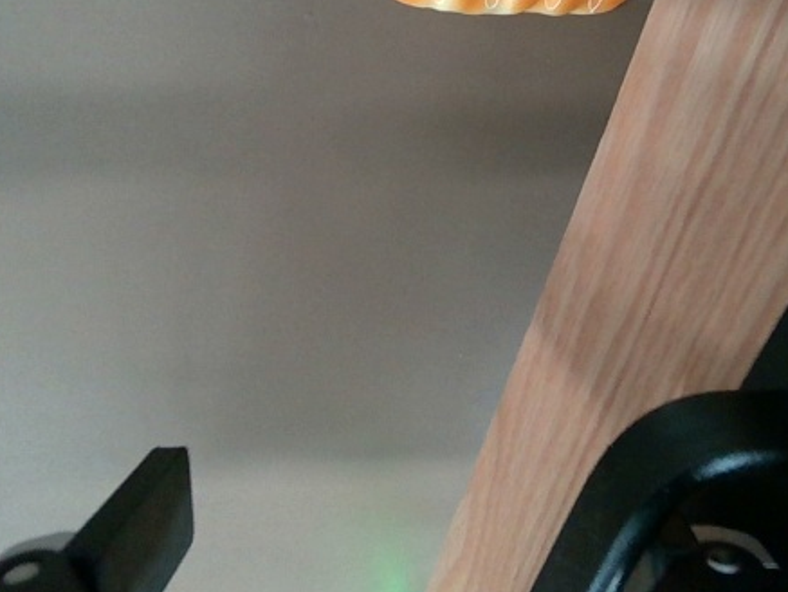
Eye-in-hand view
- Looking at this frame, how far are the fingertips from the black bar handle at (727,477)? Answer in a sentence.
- I estimate 7.8 cm.
